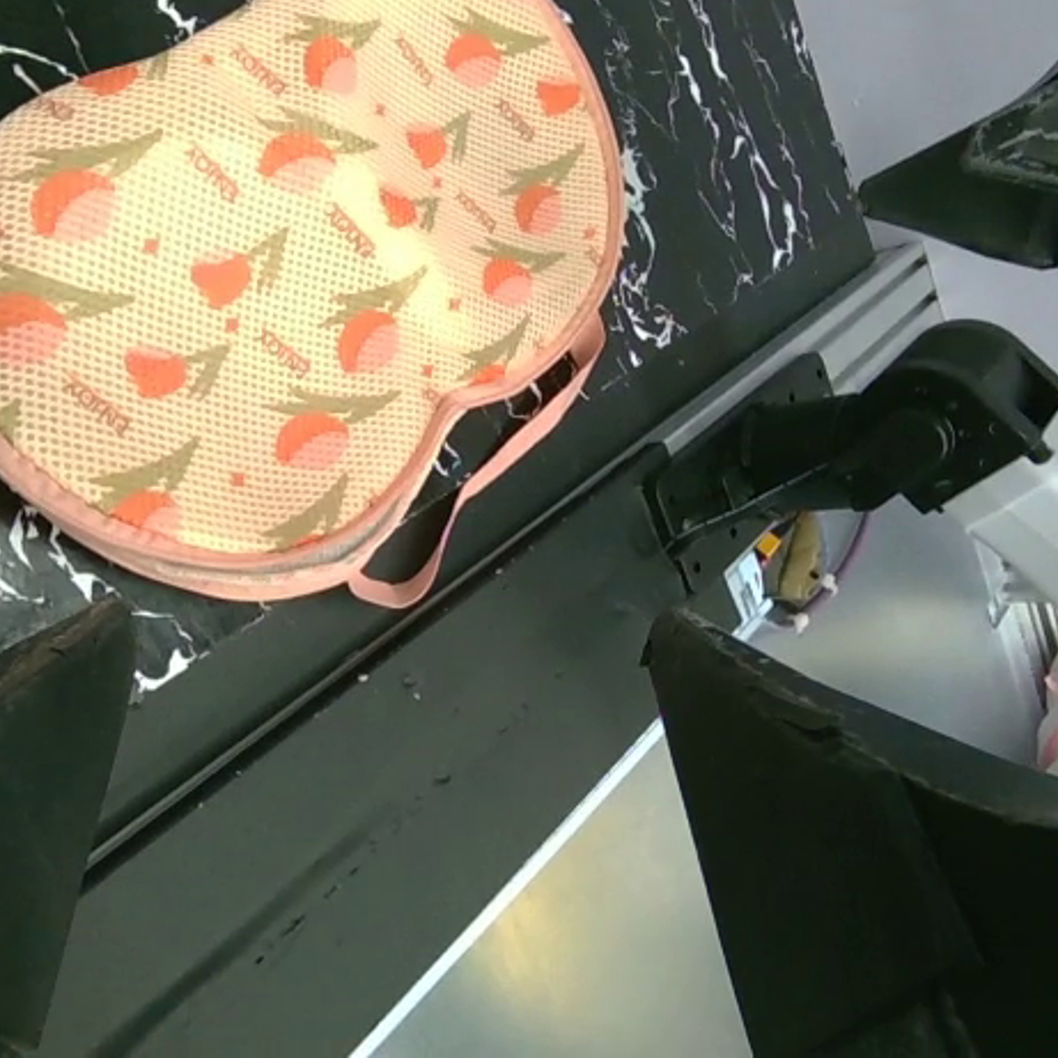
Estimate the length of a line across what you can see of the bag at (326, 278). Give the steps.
Actual size ≈ 23.8 cm
Edge pixels: (75, 83), (535, 441)
Apparent size = √((535 − 75)² + (441 − 83)²) = 583 px
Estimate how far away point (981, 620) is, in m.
0.71
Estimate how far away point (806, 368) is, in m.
0.56
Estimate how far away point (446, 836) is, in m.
0.37
